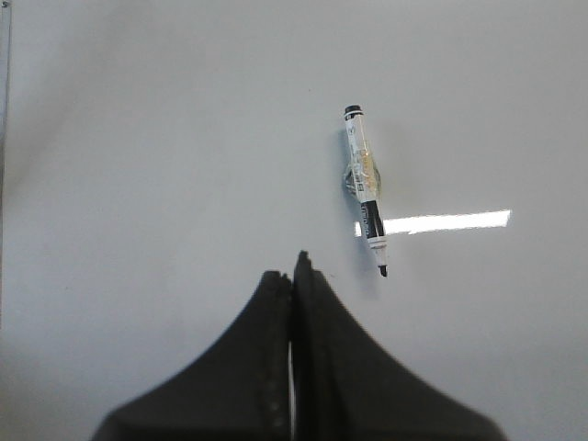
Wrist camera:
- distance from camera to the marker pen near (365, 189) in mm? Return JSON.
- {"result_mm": 347}
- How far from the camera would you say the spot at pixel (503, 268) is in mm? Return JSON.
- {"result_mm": 353}
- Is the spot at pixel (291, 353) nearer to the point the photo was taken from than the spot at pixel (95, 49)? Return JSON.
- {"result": true}
